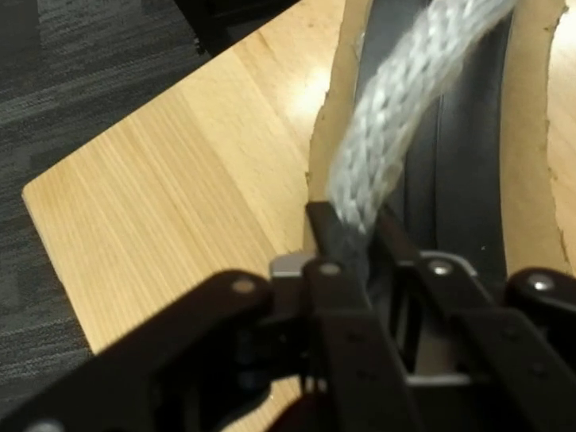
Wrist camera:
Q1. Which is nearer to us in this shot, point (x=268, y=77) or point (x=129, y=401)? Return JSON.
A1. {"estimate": "point (x=129, y=401)"}

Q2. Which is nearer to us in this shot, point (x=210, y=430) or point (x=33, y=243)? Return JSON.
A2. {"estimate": "point (x=210, y=430)"}

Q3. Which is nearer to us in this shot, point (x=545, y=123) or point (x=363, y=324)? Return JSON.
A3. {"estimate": "point (x=363, y=324)"}

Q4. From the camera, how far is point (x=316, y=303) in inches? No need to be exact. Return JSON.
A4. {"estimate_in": 4}

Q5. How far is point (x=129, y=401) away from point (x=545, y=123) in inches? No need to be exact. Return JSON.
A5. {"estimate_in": 9}

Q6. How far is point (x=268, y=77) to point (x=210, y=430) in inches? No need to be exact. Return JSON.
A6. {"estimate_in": 11}

